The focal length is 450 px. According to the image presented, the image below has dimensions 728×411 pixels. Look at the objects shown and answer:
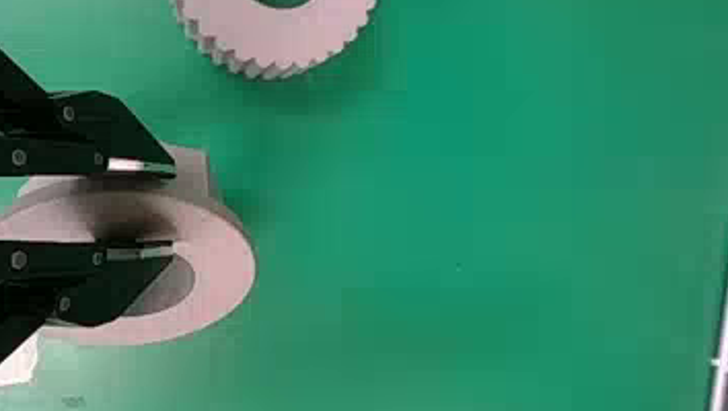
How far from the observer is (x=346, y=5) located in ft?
0.74

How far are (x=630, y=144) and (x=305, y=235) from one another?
28.7 cm

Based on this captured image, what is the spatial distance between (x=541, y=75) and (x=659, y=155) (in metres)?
0.15

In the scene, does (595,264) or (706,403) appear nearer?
(595,264)

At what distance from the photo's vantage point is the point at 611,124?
368 millimetres

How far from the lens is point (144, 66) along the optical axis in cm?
24.4

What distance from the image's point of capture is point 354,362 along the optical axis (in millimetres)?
318

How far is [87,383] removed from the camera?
0.849ft

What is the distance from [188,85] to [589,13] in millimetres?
298

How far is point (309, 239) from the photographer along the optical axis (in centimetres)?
29.0

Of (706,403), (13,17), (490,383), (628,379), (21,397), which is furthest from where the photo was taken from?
(706,403)

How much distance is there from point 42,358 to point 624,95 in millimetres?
454

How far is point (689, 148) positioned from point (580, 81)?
144mm

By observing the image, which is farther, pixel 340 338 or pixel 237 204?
pixel 340 338

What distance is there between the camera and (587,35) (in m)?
0.34

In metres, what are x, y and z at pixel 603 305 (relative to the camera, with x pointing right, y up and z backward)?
(0.212, -0.089, -0.397)

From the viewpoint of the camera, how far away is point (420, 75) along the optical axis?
0.30 m

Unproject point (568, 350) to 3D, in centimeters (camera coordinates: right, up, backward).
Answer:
(17.9, -12.7, -39.0)

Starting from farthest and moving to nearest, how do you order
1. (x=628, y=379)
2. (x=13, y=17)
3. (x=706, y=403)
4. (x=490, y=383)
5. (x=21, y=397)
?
(x=706, y=403), (x=628, y=379), (x=490, y=383), (x=21, y=397), (x=13, y=17)

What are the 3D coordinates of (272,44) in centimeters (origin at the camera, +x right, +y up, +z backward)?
(-4.5, 7.8, -21.4)

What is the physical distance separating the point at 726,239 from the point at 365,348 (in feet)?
1.26

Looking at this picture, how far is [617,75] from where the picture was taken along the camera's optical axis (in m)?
0.36

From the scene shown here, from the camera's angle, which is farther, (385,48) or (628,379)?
(628,379)
